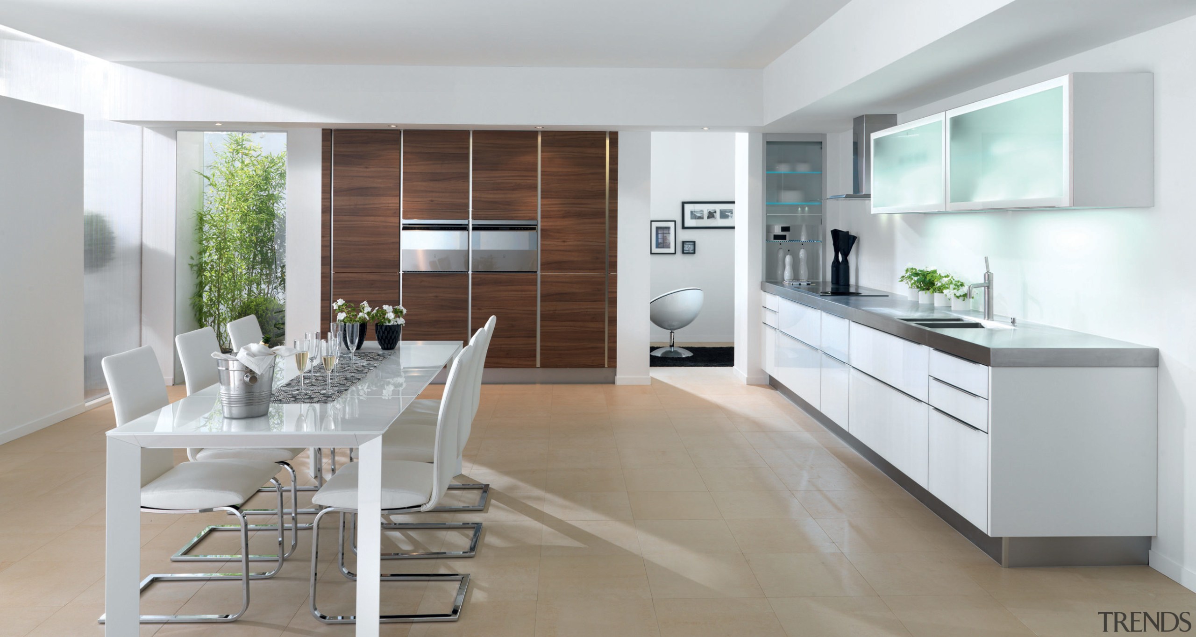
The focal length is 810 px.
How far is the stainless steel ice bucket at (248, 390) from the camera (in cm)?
260.2
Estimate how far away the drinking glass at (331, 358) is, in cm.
319.7
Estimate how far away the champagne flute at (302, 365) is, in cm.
307.4
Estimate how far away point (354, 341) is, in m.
4.125
